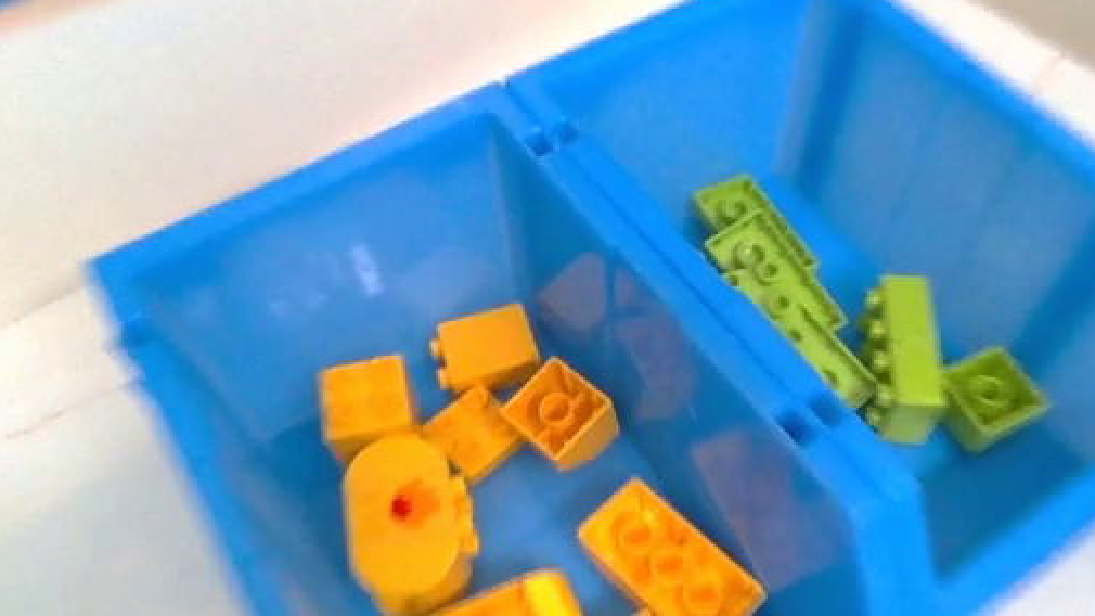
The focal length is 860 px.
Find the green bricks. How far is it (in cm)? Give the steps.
Pixel: (907, 350)
Edges: (902, 276), (908, 443)
Size in the image = √((908 - 902)² + (443 - 276)²) = 167 px
Actual size ≈ 7.1 cm
Distance = focal length × actual size / size in the image = 860 × 7.1 / 167 = 36.6 cm
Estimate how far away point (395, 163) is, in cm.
29.4
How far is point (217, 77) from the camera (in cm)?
38.0
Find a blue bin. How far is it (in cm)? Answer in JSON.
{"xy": [139, 291], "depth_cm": 26.4}
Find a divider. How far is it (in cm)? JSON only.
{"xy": [634, 296], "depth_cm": 27.6}
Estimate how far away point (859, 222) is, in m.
0.40
